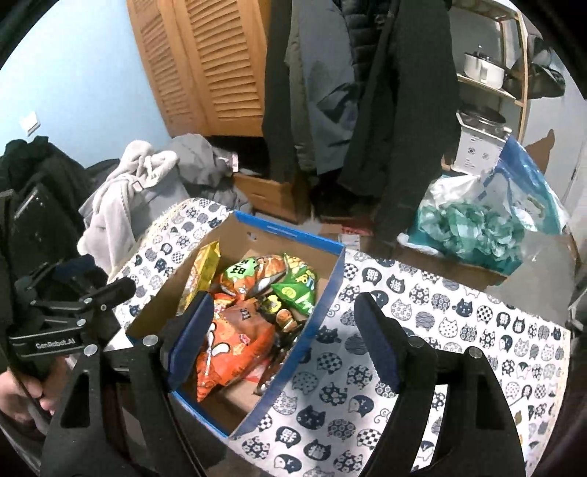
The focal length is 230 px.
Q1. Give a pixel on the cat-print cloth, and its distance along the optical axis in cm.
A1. x=458, y=330, 29.2cm

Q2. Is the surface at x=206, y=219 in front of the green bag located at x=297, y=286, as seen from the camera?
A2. No.

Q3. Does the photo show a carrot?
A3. No.

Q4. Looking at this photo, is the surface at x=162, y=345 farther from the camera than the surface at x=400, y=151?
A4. No.

